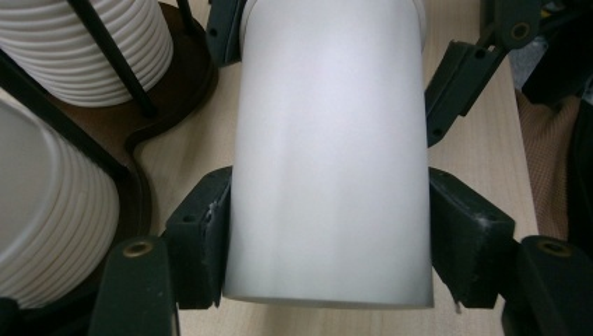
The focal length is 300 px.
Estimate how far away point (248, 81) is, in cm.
8.0
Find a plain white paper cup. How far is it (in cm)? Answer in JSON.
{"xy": [330, 248], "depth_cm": 6.1}
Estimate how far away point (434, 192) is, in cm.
7.9
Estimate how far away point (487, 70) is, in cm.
9.5
